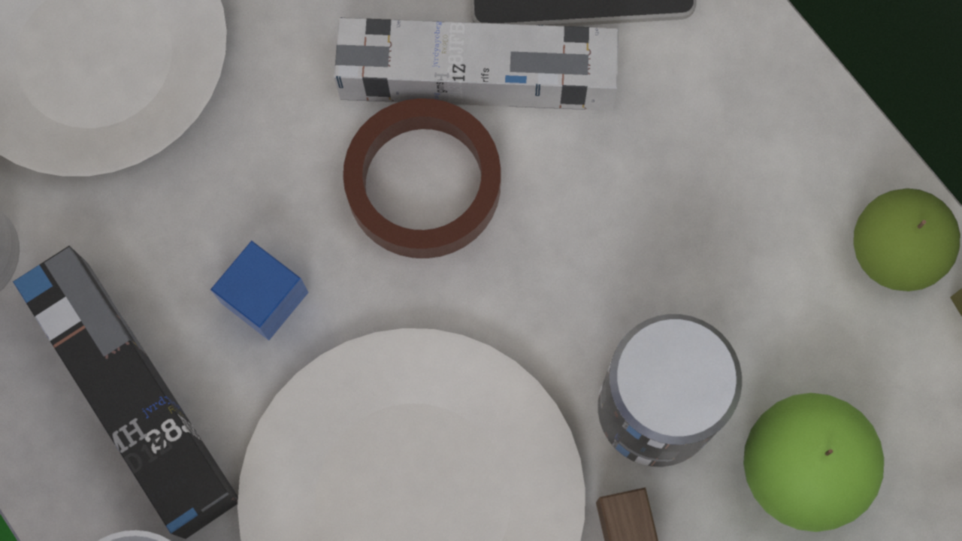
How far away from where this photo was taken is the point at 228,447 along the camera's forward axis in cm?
92.5

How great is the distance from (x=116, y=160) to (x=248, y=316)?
0.470ft

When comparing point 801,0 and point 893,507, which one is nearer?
point 893,507

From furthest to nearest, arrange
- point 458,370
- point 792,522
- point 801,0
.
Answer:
point 801,0 > point 458,370 > point 792,522

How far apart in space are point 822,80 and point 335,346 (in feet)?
1.201

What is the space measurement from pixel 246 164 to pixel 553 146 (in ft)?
0.663

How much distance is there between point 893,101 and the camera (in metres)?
1.354

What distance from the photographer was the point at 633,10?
98.7 cm

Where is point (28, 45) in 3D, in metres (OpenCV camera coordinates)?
(-0.303, -0.151, 0.990)

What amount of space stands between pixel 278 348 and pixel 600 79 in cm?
26.6

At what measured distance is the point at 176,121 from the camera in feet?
3.148

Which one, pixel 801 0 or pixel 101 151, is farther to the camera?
pixel 801 0

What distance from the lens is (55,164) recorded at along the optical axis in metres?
0.951

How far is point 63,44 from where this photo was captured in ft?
3.248

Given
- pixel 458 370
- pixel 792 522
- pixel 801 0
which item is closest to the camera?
pixel 792 522

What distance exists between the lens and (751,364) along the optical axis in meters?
0.935

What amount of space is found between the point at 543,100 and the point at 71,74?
1.030ft

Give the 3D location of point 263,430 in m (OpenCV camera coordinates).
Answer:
(-0.134, 0.099, 0.910)

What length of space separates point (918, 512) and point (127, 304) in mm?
513

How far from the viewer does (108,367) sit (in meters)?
0.892

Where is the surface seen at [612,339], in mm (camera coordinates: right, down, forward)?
(83, 44, 940)

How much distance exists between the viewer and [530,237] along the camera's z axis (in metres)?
0.957
